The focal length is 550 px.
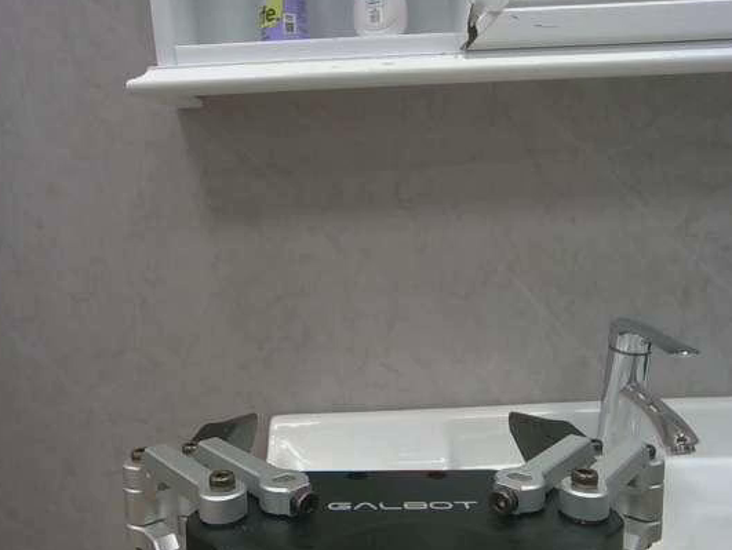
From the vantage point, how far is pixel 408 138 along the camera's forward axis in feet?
1.928

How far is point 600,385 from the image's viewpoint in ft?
2.129

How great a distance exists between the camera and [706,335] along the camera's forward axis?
637 millimetres

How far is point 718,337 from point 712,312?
3.3 centimetres

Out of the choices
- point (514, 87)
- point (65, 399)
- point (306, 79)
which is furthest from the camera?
point (65, 399)

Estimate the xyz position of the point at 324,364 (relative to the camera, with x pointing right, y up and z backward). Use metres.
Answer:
(-0.049, -0.106, -0.640)

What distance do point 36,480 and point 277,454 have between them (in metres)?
0.357

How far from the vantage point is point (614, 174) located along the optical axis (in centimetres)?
59.7

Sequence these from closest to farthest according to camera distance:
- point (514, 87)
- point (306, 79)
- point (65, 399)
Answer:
1. point (306, 79)
2. point (514, 87)
3. point (65, 399)

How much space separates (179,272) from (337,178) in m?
0.209

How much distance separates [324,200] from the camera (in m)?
0.601

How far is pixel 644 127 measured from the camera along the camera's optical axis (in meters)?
0.588

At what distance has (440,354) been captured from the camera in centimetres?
63.8

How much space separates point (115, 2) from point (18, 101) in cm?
14.9

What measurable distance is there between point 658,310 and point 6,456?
81.6 cm

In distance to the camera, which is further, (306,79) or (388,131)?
(388,131)

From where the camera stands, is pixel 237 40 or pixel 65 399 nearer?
pixel 237 40

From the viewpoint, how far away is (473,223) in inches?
23.90

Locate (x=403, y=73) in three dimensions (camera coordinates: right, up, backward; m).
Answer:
(0.031, 0.169, -0.464)

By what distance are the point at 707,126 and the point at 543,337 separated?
28.3cm

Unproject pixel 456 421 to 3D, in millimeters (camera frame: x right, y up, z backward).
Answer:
(106, -172, -633)

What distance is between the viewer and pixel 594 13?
461 mm
